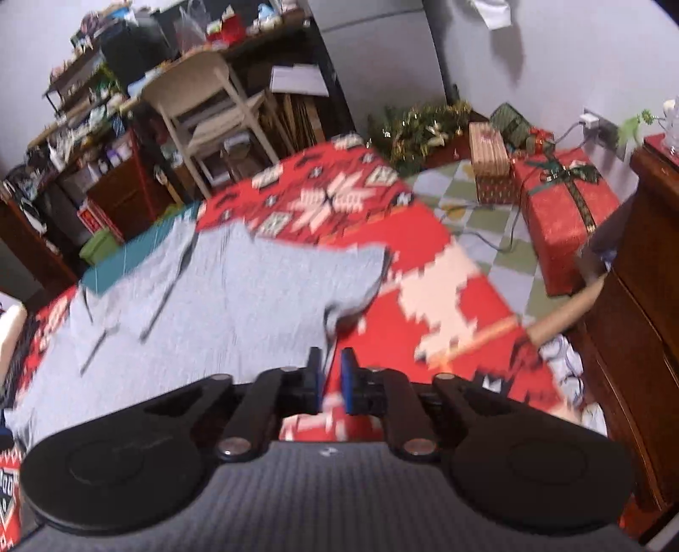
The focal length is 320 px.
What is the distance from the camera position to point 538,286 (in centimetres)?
70.1

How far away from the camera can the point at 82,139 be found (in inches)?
49.83

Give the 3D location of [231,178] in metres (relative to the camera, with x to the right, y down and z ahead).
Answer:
(-0.569, -0.594, 1.749)

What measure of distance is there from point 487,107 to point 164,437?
154.5 centimetres

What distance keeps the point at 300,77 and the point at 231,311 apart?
4.489ft

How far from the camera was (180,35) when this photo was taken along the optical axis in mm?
1073

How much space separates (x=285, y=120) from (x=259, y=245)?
130.1 centimetres

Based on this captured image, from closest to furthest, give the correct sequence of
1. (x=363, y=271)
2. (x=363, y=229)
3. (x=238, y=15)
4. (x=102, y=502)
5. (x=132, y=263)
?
(x=102, y=502) → (x=363, y=271) → (x=363, y=229) → (x=132, y=263) → (x=238, y=15)

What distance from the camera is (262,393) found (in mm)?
84

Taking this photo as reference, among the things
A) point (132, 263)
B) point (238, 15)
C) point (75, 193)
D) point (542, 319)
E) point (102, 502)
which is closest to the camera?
point (102, 502)

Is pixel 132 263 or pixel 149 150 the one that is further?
pixel 149 150

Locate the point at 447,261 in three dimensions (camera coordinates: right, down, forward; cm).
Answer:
(8.8, -1.2, 22.2)

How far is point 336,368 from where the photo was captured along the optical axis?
19.7cm

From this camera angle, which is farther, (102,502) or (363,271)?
(363,271)

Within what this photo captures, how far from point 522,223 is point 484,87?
70.1 cm

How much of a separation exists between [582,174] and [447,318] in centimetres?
71.0

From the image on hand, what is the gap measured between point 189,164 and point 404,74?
104.5cm

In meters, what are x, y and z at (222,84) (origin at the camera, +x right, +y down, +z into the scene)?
(-0.371, -0.683, 0.916)

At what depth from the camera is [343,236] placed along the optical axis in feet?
0.920

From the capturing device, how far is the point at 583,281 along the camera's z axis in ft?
1.899

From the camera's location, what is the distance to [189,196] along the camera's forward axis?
160.1 cm

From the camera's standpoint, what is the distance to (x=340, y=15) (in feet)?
3.274

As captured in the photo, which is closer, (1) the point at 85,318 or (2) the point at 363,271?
(2) the point at 363,271
